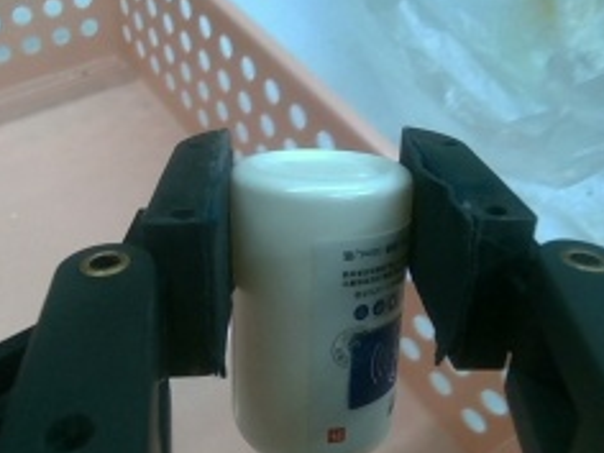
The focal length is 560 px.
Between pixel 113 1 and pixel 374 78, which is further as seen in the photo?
pixel 374 78

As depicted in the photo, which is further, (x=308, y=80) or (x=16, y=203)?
(x=16, y=203)

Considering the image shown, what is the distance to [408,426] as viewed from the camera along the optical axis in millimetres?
198

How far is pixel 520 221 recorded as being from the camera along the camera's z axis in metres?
0.080

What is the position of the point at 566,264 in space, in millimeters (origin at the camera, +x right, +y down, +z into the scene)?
(36, 5, 77)

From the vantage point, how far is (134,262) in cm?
7.7

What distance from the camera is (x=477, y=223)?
80 mm

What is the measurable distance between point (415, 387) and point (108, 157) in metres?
0.168

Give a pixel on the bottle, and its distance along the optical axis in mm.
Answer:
(323, 290), 92 mm

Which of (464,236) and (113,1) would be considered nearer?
(464,236)

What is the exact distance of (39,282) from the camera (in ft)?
0.708

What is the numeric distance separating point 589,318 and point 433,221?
0.101 ft

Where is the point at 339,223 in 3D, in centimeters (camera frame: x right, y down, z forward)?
(0.6, 0.0, 8.9)

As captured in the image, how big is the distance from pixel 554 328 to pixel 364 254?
0.032 meters

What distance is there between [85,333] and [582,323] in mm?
57

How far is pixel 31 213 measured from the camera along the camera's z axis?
234mm

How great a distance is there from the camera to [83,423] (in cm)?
5.3

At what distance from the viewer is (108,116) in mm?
272
